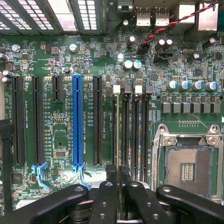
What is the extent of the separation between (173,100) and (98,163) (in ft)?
0.336

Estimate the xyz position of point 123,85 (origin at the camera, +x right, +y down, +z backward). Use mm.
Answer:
(11, -27, -186)

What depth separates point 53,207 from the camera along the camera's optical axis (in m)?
0.082

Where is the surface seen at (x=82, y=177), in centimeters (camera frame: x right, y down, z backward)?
(-2.9, 6.6, -18.3)

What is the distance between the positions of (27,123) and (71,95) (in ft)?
0.181

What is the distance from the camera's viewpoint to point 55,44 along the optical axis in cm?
18.6

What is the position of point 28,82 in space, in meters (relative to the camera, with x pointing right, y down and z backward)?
(-0.087, -0.031, -0.187)

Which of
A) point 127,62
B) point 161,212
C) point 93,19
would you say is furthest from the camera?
point 127,62

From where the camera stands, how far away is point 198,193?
0.199 metres

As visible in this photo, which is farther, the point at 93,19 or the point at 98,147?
the point at 98,147

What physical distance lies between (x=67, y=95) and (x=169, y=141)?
11.5cm

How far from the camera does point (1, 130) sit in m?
0.167

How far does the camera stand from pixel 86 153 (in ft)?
0.634

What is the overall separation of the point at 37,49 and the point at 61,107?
64 mm

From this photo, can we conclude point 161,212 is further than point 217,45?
No

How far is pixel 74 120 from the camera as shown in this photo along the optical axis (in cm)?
18.3

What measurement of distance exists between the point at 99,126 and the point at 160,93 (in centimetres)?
7.2

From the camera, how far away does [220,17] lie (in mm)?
184

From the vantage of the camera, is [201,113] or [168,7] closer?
[168,7]

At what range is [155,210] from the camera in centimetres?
8.0

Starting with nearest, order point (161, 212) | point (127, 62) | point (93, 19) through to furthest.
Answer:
1. point (161, 212)
2. point (93, 19)
3. point (127, 62)

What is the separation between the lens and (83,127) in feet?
0.630

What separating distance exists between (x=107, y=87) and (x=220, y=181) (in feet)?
0.521
